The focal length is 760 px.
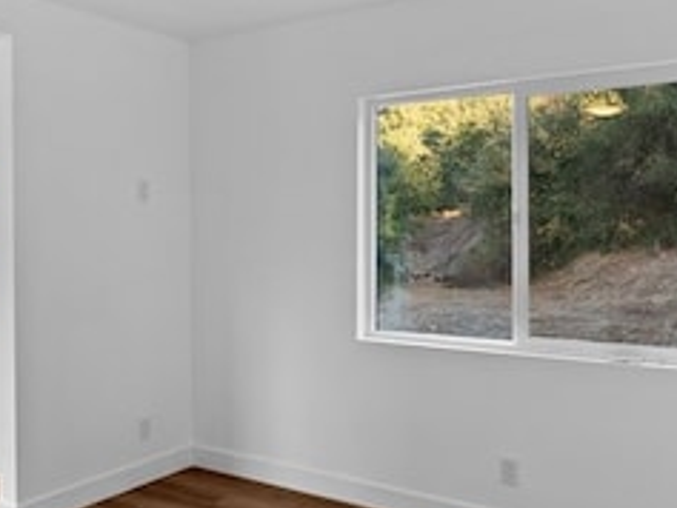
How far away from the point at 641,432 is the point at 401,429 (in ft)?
3.52

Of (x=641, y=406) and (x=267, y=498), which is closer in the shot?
(x=641, y=406)

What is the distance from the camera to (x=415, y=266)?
3788 mm

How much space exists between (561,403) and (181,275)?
2.18 meters

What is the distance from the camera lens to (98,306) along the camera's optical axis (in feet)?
12.5

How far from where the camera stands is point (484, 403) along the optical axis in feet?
11.5

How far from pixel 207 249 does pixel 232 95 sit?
2.91ft

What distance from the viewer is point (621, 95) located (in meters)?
3.25

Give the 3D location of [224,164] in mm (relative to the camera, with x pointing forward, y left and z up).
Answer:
(4234, 661, 515)

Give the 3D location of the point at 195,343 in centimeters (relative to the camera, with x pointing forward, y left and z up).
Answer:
(440, 85, -52)

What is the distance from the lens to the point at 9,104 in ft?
11.0

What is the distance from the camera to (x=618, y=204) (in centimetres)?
326

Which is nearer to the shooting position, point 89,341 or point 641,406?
point 641,406

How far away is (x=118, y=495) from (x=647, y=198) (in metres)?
2.90

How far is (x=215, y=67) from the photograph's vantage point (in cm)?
423

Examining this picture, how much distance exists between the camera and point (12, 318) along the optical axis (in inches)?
134

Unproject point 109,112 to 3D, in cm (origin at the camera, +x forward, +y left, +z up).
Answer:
(386, 121, 75)

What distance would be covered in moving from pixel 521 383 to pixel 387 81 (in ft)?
5.05

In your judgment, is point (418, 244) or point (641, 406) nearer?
point (641, 406)

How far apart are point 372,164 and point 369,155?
46mm

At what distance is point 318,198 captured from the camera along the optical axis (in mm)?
3927
